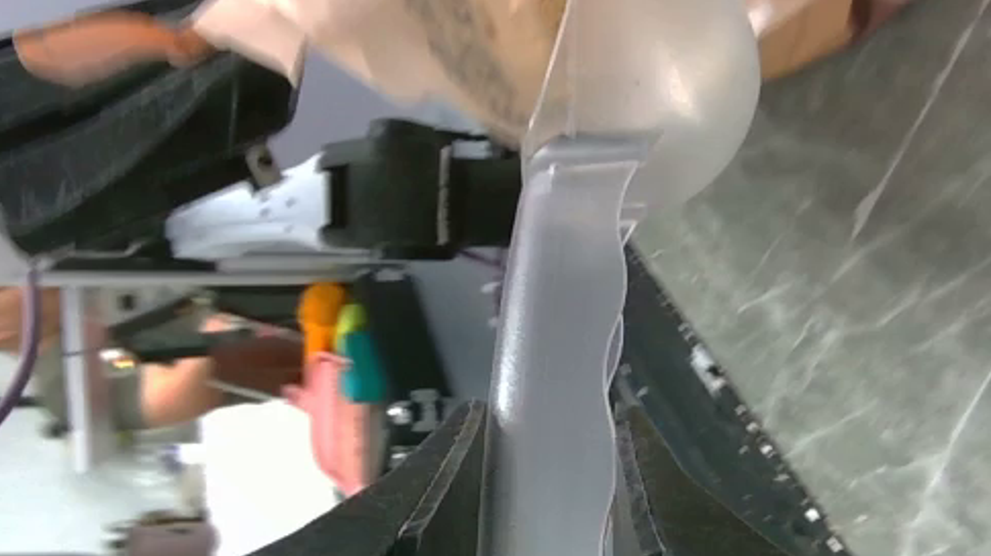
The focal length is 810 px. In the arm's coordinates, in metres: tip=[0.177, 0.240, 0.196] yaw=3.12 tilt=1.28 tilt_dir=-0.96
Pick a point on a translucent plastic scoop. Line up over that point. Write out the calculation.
Translucent plastic scoop: at (654, 78)
Going straight down, the gripper lands at: (552, 418)
Offset right in the picture ≈ -0.004 m
Offset up in the picture ≈ 0.067 m
Picture right, in the arm's axes = (cos(yaw), sin(yaw)) = (cos(3.12), sin(3.12)) = (-1.000, 0.022)
Picture up, in the arm's axes = (-sin(yaw), cos(yaw)) = (-0.022, -1.000)
Move = offset right × picture right + offset up × picture up = -0.004 × (-1.000, 0.022) + 0.067 × (-0.022, -1.000) = (0.003, -0.067) m
New position = tip + move = (0.177, 0.240) + (0.003, -0.067) = (0.180, 0.173) m
Distance to move = √(0.003² + (-0.067)²) = 0.067 m
Lined up already (within 0.02 m)? 0.067 ≥ 0.02, so no
